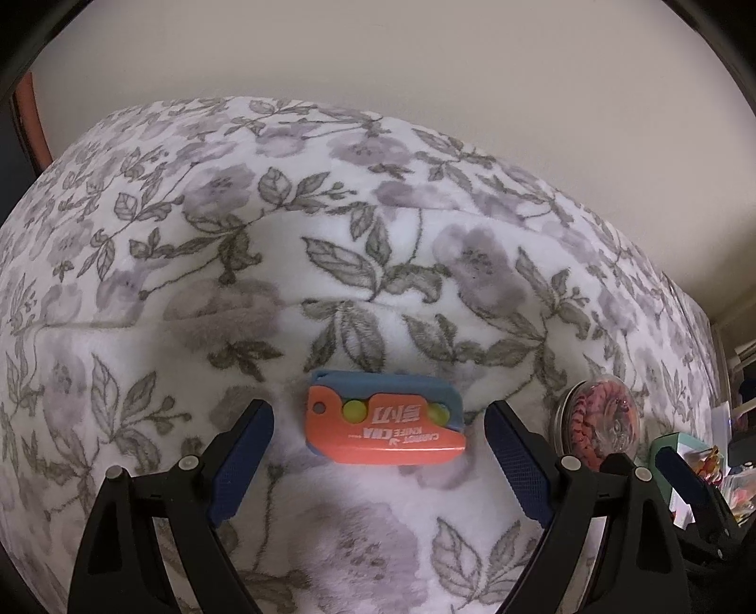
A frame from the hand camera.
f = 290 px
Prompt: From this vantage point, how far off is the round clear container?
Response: 127 mm

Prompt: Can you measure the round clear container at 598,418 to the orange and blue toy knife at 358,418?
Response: 139 mm

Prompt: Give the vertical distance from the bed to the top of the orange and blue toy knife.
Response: 24 mm

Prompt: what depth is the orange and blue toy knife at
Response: 114 mm

